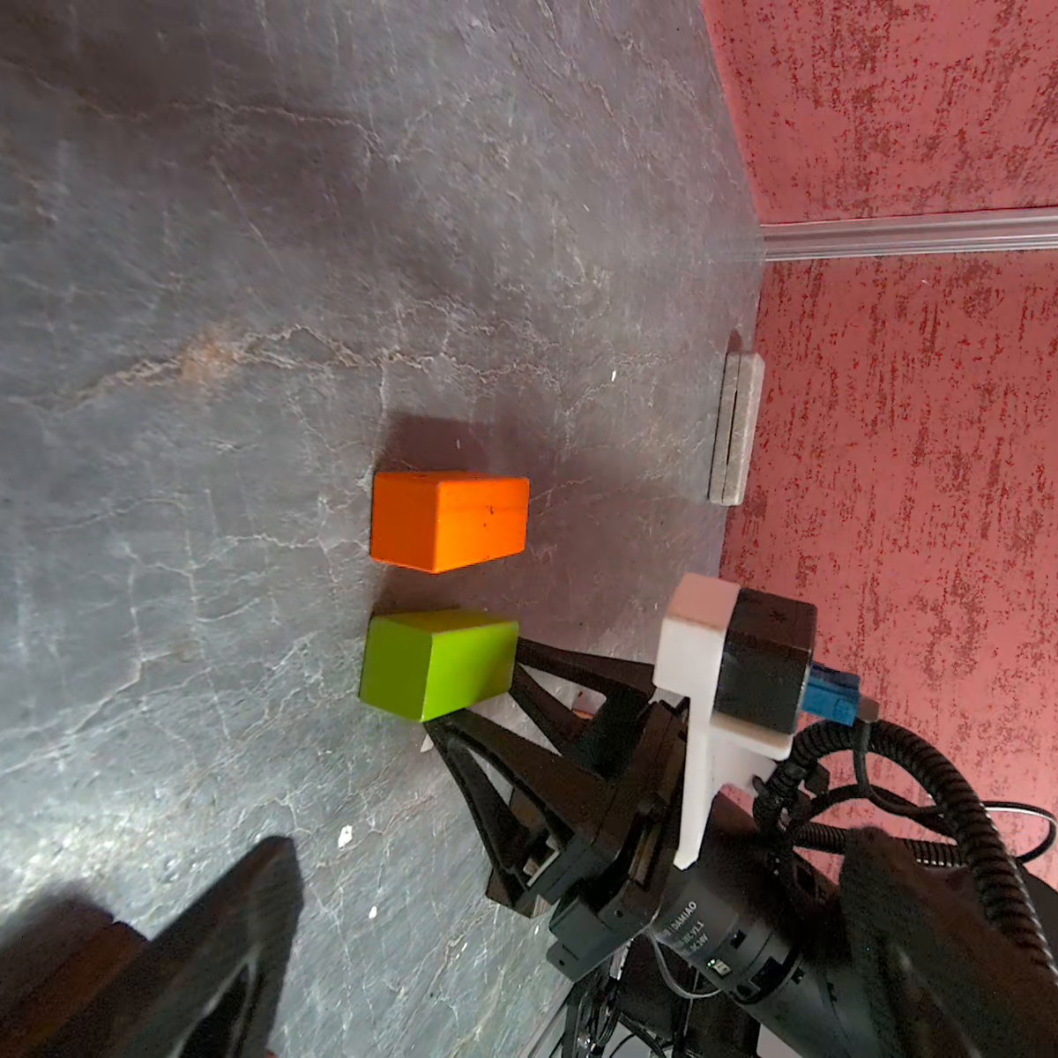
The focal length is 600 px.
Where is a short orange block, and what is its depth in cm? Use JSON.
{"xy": [446, 516], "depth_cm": 20.1}
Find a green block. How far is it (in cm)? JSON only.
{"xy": [440, 659], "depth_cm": 21.1}
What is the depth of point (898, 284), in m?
0.771
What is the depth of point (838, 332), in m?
0.798
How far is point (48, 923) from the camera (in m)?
0.136
